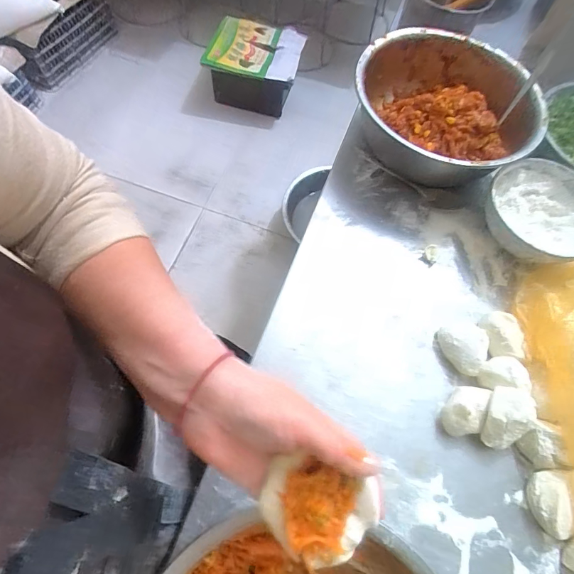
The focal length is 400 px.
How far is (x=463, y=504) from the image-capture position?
0.388m

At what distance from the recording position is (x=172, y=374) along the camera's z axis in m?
0.251

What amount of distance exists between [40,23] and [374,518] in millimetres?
1903

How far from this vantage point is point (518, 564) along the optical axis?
14.64 inches

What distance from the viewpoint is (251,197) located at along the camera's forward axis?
142.5 centimetres

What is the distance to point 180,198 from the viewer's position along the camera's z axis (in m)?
1.447

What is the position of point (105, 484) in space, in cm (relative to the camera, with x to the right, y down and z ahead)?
(-11.9, 13.0, 26.1)

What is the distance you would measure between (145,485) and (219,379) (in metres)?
0.135

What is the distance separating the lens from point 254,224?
1390 millimetres

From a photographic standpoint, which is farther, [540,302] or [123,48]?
[123,48]

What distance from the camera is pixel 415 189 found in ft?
1.802

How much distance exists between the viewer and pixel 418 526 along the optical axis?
1.235 feet

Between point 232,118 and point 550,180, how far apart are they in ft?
4.350

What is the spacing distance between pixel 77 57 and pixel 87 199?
173.1 centimetres

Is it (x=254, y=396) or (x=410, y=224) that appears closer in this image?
(x=254, y=396)

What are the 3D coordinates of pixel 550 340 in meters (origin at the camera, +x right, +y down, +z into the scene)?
(0.269, 0.055, 0.406)

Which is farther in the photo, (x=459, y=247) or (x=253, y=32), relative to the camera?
(x=253, y=32)

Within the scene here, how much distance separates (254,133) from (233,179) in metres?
0.255

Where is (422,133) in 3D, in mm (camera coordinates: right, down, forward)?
(184, -208, 541)

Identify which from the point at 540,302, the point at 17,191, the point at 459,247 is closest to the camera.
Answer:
the point at 17,191

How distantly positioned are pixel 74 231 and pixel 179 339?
0.373 feet

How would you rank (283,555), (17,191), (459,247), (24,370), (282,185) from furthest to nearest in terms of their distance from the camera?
(282,185), (459,247), (283,555), (17,191), (24,370)

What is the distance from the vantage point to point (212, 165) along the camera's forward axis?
4.869ft
